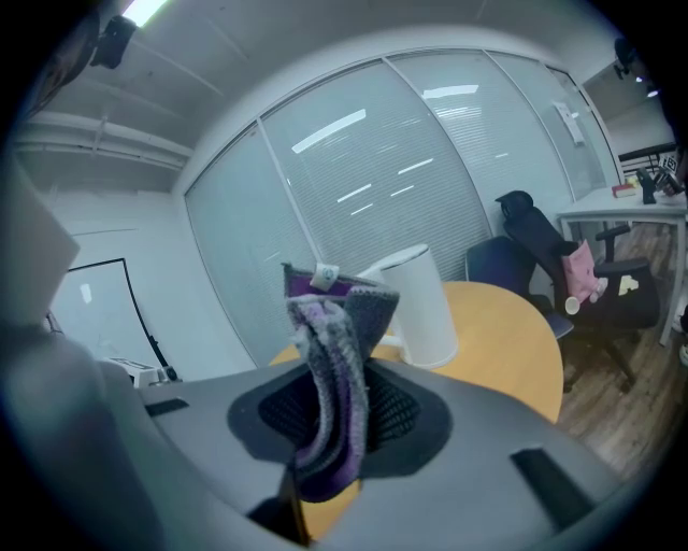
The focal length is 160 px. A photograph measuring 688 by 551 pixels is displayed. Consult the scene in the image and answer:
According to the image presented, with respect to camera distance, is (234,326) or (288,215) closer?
(288,215)

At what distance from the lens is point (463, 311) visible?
442mm

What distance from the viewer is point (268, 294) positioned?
1.133 m

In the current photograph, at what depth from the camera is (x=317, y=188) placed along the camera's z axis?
0.950 metres

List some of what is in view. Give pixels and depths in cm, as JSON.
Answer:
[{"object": "kettle", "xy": [423, 305], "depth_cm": 28.2}]

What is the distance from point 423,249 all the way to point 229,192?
144.4 centimetres

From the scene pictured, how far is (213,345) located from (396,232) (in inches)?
66.32

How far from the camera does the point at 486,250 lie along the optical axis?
2.454 feet

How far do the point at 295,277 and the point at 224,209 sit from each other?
1475mm

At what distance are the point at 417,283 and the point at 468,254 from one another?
0.781m

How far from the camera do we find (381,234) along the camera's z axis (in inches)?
36.77

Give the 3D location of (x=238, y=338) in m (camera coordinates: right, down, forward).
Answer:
(-0.996, 0.591, 1.295)

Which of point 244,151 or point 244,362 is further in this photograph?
point 244,362

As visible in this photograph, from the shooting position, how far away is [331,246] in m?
1.003

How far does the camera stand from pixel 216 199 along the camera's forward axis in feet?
3.550

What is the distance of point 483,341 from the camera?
0.297 m

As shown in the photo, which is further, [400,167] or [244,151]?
[244,151]

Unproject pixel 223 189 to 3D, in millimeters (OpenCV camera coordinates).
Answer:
(-1001, -696, 1056)
